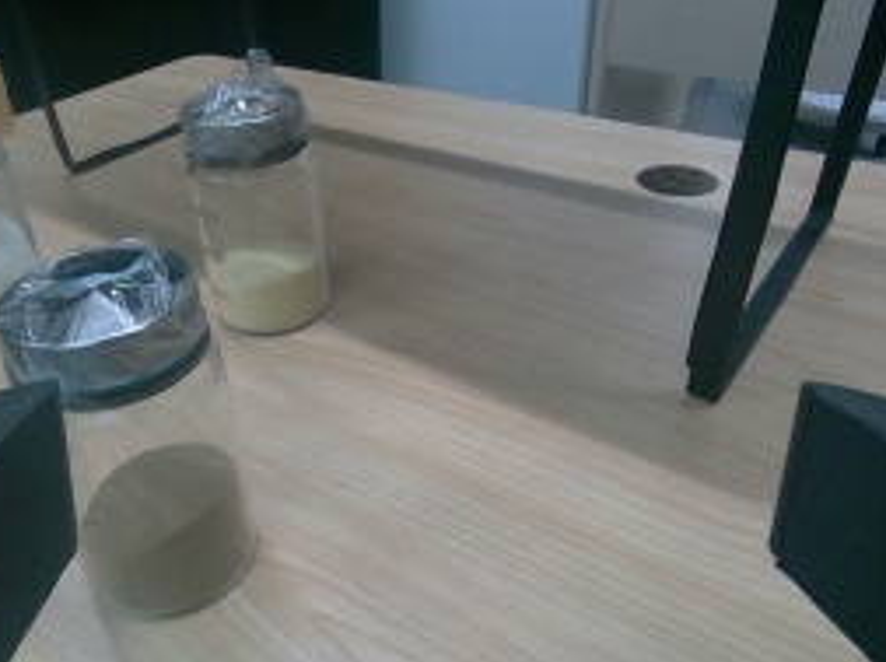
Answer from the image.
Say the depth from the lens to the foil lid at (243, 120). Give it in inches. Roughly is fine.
13 inches.

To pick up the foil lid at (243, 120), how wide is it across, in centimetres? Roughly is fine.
5 centimetres.

